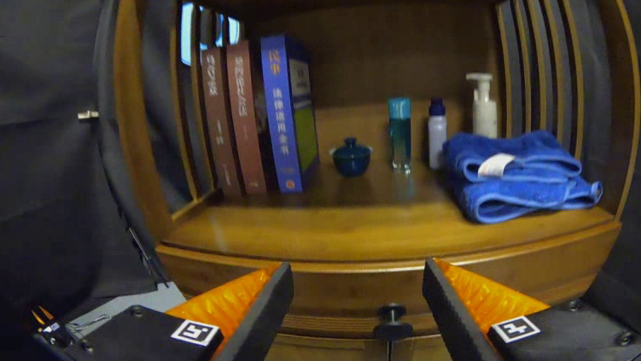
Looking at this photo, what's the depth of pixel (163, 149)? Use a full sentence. Pixel (163, 149) is at a depth of 97.8 cm.
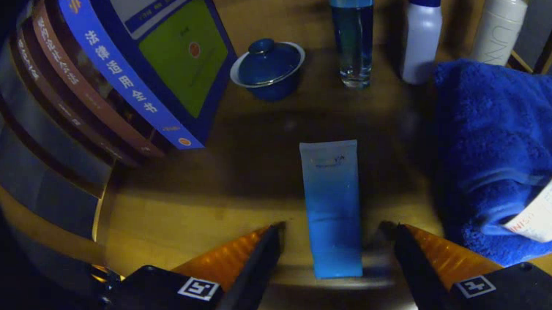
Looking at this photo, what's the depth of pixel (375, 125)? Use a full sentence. Pixel (375, 125) is at a depth of 20.6 cm.
